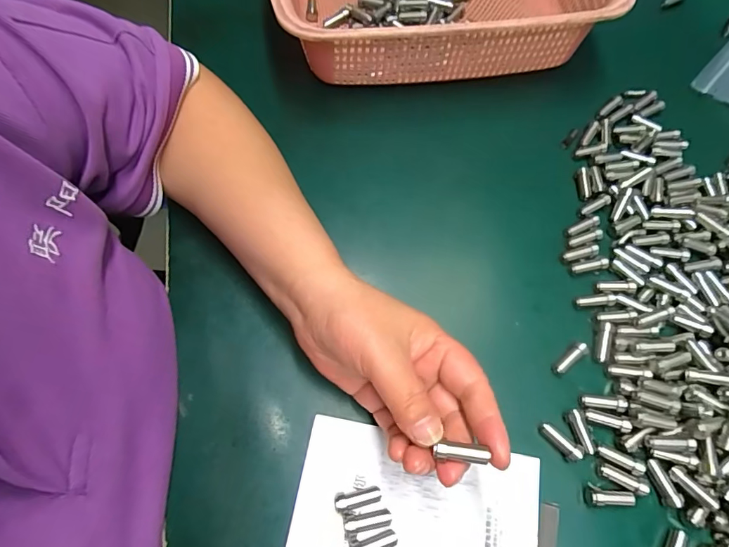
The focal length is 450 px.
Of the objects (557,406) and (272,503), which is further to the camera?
(557,406)

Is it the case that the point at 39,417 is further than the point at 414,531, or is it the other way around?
the point at 414,531

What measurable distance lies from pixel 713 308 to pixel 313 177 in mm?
317

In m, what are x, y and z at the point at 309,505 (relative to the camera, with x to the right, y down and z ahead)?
(-0.033, 0.137, 0.268)

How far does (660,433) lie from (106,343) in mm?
333

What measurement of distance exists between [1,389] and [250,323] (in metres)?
0.14

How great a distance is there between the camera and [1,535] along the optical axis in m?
0.20

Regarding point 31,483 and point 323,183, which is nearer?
point 31,483

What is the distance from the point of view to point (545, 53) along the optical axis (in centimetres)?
39.8

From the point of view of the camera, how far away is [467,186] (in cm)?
36.6

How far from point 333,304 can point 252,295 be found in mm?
103

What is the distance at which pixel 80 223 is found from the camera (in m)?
0.24

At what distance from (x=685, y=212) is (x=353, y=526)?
0.33m

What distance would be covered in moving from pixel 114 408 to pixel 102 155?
146 millimetres

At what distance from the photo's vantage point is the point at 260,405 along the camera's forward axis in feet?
0.95

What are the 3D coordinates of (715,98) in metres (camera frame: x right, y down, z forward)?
(0.326, -0.162, 0.420)

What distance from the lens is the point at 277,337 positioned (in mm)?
316

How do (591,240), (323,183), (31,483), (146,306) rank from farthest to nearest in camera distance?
(323,183), (591,240), (146,306), (31,483)

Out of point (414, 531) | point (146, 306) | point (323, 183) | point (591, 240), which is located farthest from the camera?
point (323, 183)

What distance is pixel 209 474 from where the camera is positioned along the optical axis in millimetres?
273

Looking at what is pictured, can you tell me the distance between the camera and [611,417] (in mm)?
286

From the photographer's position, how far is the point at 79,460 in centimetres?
22.8

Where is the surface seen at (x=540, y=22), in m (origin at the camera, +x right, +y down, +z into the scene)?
(0.139, -0.198, 0.357)
